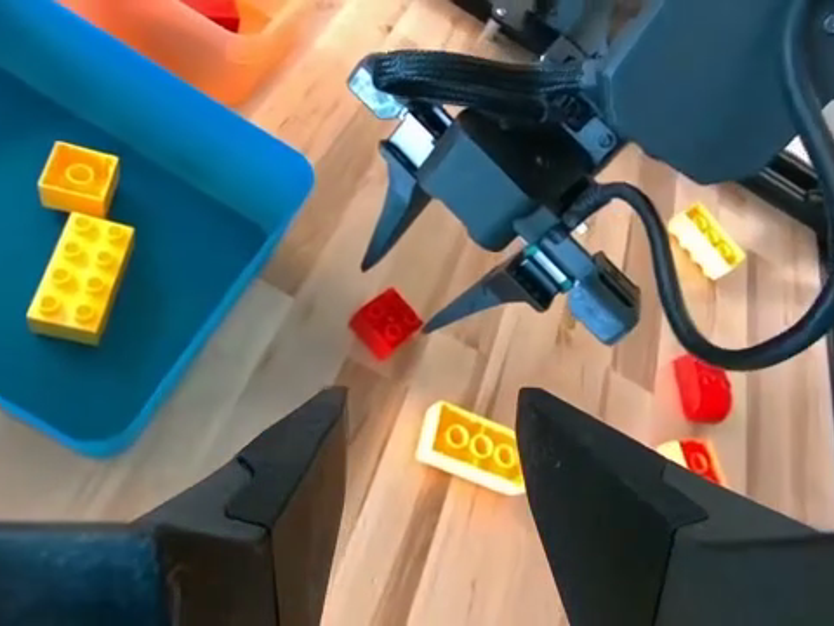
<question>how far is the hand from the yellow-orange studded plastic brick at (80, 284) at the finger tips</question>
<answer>That's about 24.3cm.</answer>
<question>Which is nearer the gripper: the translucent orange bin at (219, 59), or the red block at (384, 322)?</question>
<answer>The red block is closer.</answer>
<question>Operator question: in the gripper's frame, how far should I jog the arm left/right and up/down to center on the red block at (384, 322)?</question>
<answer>You'd move 1.5cm left and 6.2cm down.</answer>
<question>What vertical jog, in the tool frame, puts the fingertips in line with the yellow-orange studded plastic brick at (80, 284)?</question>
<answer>You'd move 2.5cm down.</answer>
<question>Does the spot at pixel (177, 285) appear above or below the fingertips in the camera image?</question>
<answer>The spot at pixel (177, 285) appears above the fingertips in the camera image.</answer>
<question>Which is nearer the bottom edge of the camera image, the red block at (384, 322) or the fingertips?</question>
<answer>The fingertips are closer to the bottom edge than the red block at (384, 322).</answer>
